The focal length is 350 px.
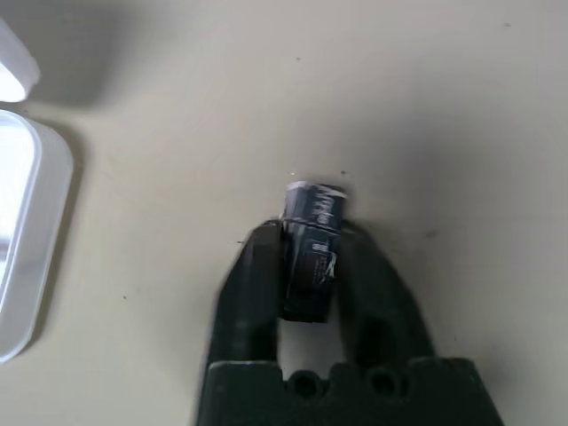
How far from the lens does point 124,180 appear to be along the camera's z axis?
127 millimetres

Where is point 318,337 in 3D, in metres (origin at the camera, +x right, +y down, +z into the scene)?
(0.013, 0.042, 0.116)

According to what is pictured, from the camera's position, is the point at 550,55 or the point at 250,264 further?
the point at 550,55

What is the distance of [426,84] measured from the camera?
0.123 metres

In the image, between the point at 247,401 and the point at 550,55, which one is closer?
the point at 247,401

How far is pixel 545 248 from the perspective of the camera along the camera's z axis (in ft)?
0.374

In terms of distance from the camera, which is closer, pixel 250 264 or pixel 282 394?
pixel 282 394

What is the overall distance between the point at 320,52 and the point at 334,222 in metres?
0.064

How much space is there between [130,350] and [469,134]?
0.139 m

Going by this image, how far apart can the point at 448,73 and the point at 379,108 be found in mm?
27

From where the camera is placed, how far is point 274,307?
0.084 metres

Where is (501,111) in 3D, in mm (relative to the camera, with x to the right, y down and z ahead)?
(77, -35, 119)

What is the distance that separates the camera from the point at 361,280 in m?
0.088

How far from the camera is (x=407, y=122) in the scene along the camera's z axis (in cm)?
12.2

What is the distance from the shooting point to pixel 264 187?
0.123 metres

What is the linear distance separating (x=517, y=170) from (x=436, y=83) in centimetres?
4.1

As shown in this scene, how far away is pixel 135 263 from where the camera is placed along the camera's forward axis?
124mm
